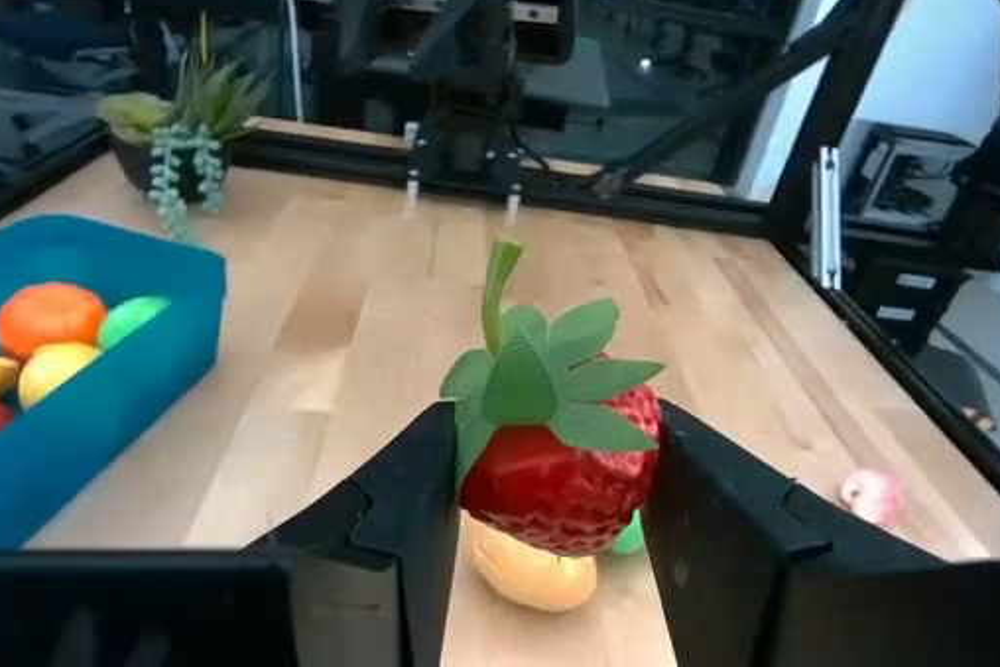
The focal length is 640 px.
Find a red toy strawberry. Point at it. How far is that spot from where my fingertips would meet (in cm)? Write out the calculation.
Where the fingertips would meet: pixel (551, 431), depth ≈ 11.0 cm
Red toy strawberry: pixel (558, 410), depth ≈ 8.9 cm
Ahead = object depth − fingertip depth = 8.9 − 11.0 = -2.1 cm
Right of the fingertips ≈ -0.1 cm
Down from the fingertips ≈ -0.6 cm
Straight-line distance = √(ahead² + right² + down²) = √((-2.1)² + (-0.1)² + (-0.6)²) = 2.2 cm
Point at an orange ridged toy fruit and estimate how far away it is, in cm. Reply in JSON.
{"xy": [50, 313], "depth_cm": 34.0}
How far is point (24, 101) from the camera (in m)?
3.06
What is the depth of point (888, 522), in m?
0.35
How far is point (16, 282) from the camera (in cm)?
36.1
